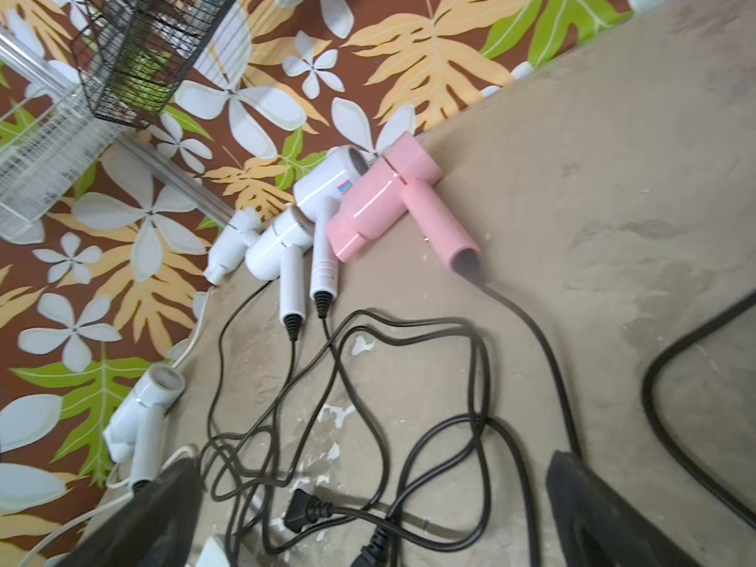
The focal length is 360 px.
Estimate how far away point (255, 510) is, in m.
0.353
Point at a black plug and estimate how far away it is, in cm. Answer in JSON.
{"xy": [305, 511], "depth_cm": 28.4}
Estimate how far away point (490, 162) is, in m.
0.392
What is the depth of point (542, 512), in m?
0.198
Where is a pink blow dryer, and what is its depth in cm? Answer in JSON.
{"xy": [393, 188], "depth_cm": 41.0}
